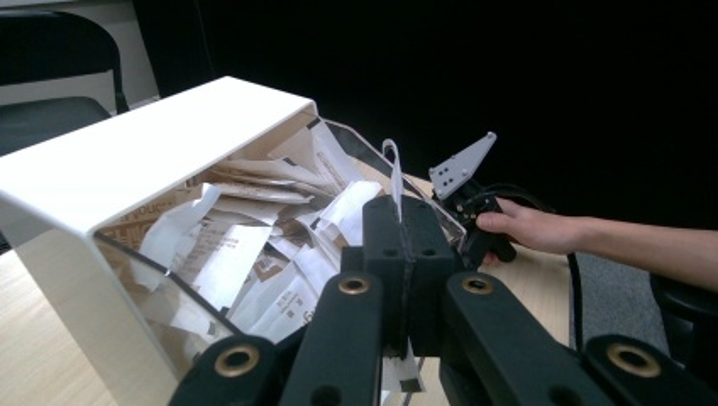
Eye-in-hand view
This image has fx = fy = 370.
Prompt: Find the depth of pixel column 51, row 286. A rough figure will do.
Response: ~0.16 meters.

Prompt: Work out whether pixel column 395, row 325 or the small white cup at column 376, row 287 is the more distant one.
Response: I can't see the small white cup here.

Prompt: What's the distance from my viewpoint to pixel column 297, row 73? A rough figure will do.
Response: ~1.15 meters.

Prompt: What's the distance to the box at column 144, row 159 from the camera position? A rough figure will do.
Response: ~0.15 meters.

